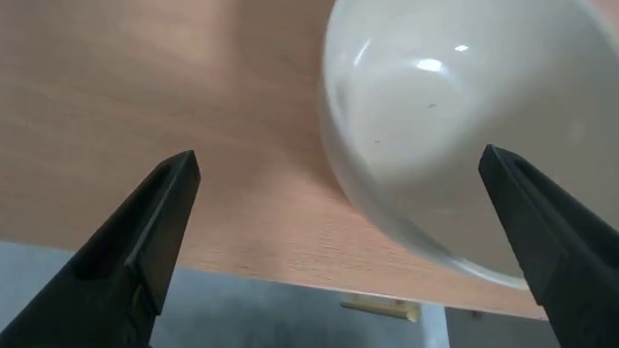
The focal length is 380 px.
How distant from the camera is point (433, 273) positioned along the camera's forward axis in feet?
0.57

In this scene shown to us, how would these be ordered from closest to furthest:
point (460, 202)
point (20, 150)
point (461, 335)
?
1. point (20, 150)
2. point (460, 202)
3. point (461, 335)

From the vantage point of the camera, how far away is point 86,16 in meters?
0.16

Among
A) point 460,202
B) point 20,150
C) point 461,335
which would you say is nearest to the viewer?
point 20,150

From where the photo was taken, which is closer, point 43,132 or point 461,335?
point 43,132

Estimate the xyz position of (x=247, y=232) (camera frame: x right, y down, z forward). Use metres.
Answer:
(-0.024, 0.023, 0.153)

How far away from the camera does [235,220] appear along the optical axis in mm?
153

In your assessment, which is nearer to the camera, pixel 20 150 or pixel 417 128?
pixel 20 150

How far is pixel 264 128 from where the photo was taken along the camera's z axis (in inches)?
6.61

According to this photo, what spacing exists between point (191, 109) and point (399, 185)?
9.9 cm

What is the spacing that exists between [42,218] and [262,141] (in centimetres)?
8.5

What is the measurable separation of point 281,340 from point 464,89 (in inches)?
31.77

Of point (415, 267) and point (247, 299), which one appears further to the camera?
point (247, 299)

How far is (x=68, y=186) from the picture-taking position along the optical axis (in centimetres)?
13.8

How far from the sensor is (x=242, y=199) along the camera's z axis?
156 millimetres

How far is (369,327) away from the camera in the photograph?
93.2 cm

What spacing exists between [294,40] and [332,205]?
8.3cm

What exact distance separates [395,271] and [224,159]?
0.288 ft

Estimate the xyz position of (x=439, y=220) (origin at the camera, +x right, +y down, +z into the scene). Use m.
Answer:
(0.060, 0.022, 0.179)

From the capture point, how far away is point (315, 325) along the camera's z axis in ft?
2.95

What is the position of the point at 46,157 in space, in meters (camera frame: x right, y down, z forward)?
(-0.095, -0.006, 0.139)

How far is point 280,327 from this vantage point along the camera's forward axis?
0.88 metres

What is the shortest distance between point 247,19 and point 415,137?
0.10 meters
